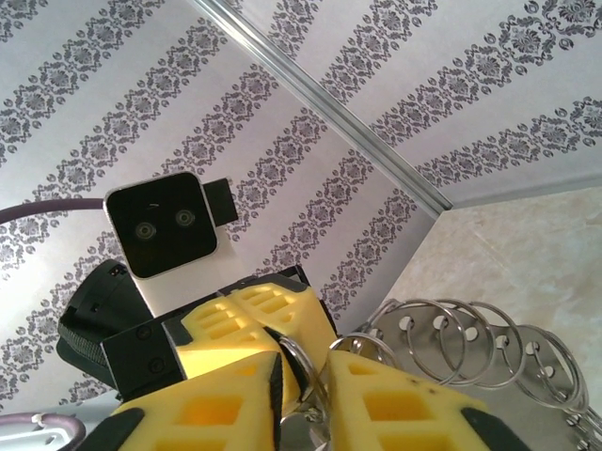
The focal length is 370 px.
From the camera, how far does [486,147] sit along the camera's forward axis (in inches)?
23.76

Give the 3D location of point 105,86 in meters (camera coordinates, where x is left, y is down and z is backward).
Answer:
(0.367, -0.268, -0.689)

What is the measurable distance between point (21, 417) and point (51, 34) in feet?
2.216

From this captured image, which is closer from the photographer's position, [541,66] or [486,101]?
[541,66]

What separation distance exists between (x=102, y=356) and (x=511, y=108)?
0.559 m

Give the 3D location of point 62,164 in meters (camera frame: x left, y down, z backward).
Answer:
(0.434, -0.117, -0.666)

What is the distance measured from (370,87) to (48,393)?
31.15 inches

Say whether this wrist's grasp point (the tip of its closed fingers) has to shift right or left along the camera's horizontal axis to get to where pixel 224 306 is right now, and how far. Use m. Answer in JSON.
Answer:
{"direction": "left", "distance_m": 0.030}

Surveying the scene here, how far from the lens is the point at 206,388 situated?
7.1cm

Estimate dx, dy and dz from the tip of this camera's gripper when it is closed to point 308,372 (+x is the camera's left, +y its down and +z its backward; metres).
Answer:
(-0.001, 0.002, -0.003)

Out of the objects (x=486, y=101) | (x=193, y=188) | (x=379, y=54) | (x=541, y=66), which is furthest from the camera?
(x=379, y=54)

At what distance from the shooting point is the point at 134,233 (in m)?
0.164

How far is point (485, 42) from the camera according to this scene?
0.456 metres

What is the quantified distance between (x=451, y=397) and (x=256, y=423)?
35mm

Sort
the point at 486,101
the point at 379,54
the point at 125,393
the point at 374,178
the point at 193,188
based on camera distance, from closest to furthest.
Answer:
the point at 125,393
the point at 193,188
the point at 486,101
the point at 379,54
the point at 374,178

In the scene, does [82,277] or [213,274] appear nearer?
[213,274]

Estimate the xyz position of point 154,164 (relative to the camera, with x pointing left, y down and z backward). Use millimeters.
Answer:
(280, -124, -706)

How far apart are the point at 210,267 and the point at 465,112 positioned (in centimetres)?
53.3

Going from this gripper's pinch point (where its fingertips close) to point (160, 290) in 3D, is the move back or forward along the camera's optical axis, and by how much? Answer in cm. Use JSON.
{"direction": "forward", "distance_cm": 7.6}

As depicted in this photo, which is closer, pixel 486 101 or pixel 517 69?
pixel 517 69

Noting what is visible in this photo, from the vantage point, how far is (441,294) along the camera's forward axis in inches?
23.49

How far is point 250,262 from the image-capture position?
29.25 inches

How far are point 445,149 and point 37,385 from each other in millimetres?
842

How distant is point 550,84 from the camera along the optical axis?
0.444m

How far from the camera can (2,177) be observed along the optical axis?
0.641 metres

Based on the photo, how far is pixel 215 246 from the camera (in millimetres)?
182

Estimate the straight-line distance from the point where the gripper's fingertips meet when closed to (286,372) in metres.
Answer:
0.006
